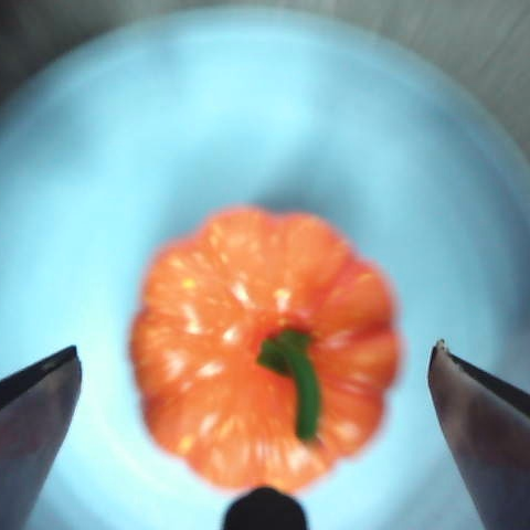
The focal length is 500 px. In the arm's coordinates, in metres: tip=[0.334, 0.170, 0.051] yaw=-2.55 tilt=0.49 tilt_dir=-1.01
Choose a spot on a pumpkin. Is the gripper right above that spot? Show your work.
Pumpkin: at (265, 343)
Spot straight below the gripper: (256, 359)
Gap right in the picture ~ 0.002 m
Gap up in the picture ~ 0.005 m
Picture right, in the arm's axes = (cos(yaw), sin(yaw)) = (cos(-2.55), sin(-2.55)) = (-0.830, -0.558)
Picture up, in the arm's axes = (-sin(yaw), cos(yaw)) = (0.558, -0.830)
Move = gap right * picture right + gap up * picture up = 0.002 * (-0.830, -0.558) + 0.005 * (0.558, -0.830) = (0.001, -0.005) m
Target = tip + move = (0.334, 0.170) + (0.001, -0.005) = (0.335, 0.165) m
Length of the move = sqrt(0.001**2 + (-0.005)**2) = 0.005 m
Lined up (within 0.02 m)? 0.005 < 0.02, so yes
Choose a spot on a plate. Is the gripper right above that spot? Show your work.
Plate: at (62, 221)
Spot straight below the gripper: (256, 359)
Gap right in the picture ~ -0.067 m
Gap up in the picture ~ 0.044 m
Picture right, in the arm's axes = (cos(yaw), sin(yaw)) = (cos(-2.55), sin(-2.55)) = (-0.830, -0.558)
Picture up, in the arm's axes = (-sin(yaw), cos(yaw)) = (0.558, -0.830)
Move = gap right * picture right + gap up * picture up = -0.067 * (-0.830, -0.558) + 0.044 * (0.558, -0.830) = (0.080, 0.001) m
Target = tip + move = (0.334, 0.170) + (0.080, 0.001) = (0.414, 0.171) m
Length of the move = sqrt(0.080**2 + 0.001**2) = 0.080 m
Lined up (within 0.02 m)? 0.080 >= 0.02, so no
